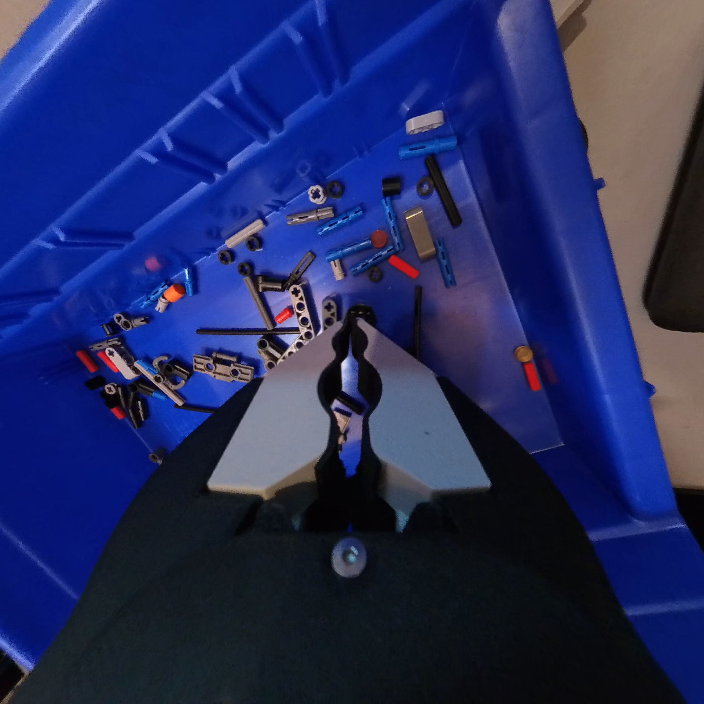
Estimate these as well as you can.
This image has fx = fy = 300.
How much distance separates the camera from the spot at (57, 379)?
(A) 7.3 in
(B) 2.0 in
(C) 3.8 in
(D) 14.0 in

(A)

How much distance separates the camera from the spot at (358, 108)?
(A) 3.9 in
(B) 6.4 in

(A)

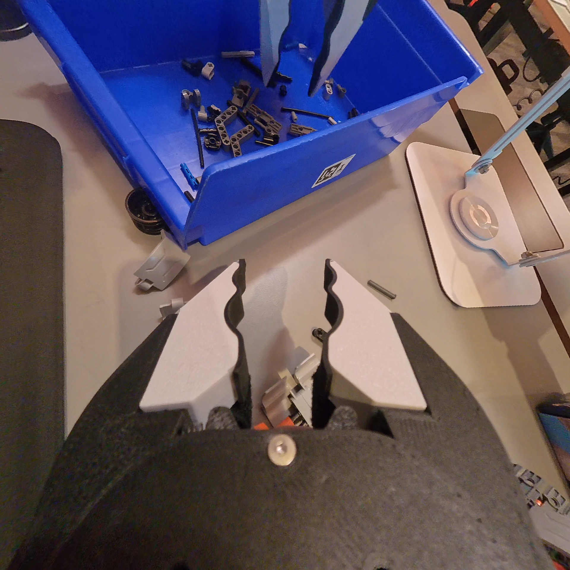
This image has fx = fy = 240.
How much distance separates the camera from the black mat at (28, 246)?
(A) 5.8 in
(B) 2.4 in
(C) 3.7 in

(A)

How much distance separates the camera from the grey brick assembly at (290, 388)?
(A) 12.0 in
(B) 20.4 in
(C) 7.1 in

(C)

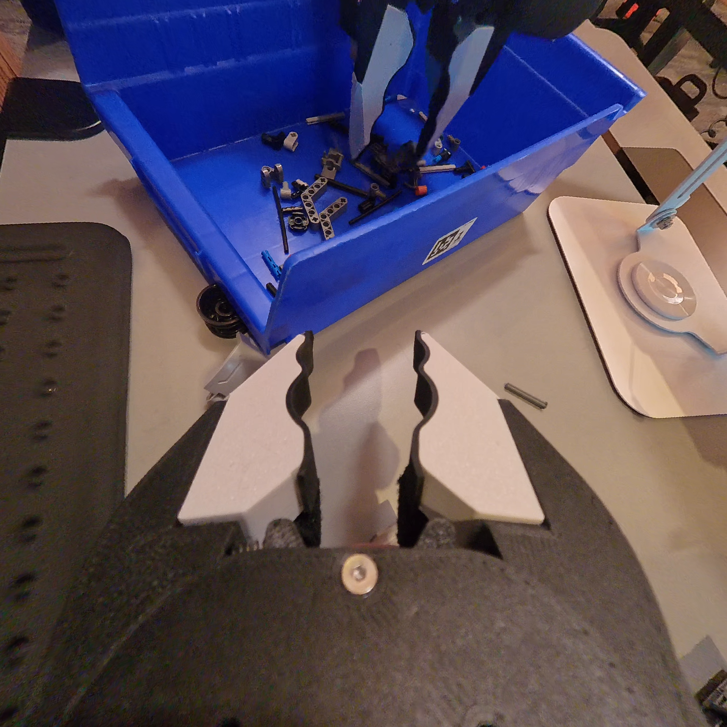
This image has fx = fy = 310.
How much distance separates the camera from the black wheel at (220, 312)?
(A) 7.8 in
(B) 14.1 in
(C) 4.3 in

(A)

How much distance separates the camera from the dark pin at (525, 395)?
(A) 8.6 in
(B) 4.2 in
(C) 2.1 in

(A)

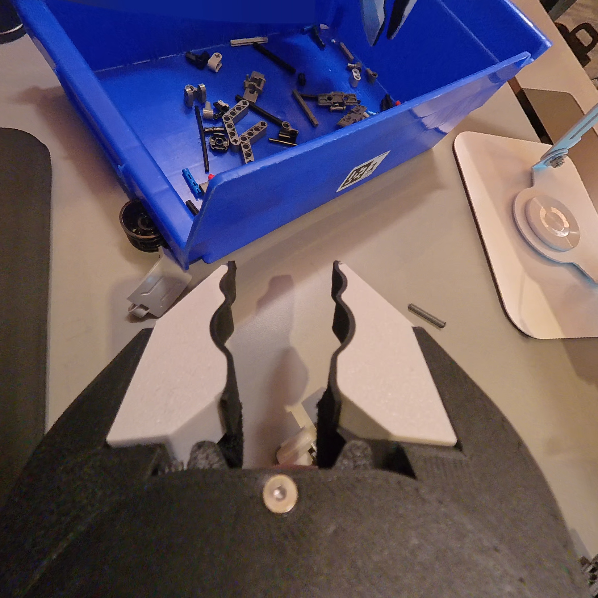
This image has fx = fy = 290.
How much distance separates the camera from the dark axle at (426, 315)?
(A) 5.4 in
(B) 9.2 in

(B)

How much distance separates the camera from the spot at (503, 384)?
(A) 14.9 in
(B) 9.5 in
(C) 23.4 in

(B)

